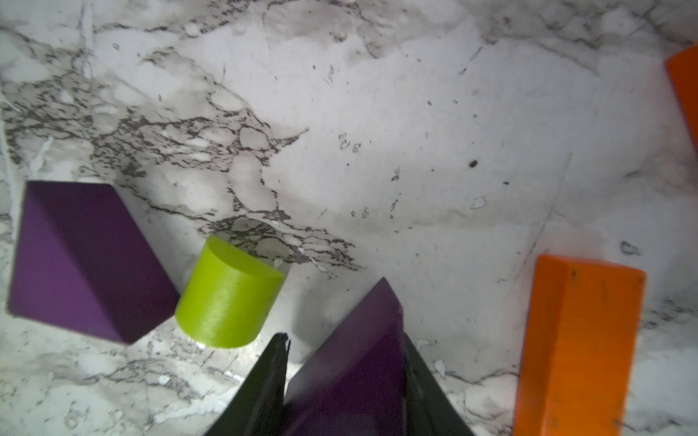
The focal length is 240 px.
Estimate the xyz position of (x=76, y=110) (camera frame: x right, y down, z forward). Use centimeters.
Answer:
(-11.2, -4.0, 10.3)

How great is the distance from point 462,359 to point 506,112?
0.097 metres

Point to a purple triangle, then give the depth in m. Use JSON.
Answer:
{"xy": [355, 362], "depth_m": 0.075}

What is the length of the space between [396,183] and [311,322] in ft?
0.216

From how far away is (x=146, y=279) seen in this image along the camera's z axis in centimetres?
9.5

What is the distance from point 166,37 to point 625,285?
0.647 feet

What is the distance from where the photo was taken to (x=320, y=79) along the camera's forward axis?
10.0cm

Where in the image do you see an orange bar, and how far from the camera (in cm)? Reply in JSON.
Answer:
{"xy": [581, 347], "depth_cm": 8.9}

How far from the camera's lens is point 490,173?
10.0cm

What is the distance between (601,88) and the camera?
0.319 ft

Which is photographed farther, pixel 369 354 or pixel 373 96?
pixel 373 96

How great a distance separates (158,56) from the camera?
3.97 inches

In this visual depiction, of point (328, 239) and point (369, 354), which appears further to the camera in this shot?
point (328, 239)

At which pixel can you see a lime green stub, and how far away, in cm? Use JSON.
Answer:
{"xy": [230, 298], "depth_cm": 8.9}

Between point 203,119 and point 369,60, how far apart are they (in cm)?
7.2

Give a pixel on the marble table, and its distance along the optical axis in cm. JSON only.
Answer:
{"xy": [416, 151], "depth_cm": 10.0}

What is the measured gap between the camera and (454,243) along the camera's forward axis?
0.102 m

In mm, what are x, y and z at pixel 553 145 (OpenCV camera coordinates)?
(86, -25, 99)

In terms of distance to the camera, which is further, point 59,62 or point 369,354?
point 59,62

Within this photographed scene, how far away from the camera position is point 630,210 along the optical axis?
99mm

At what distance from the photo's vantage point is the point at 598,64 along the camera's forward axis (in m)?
0.097
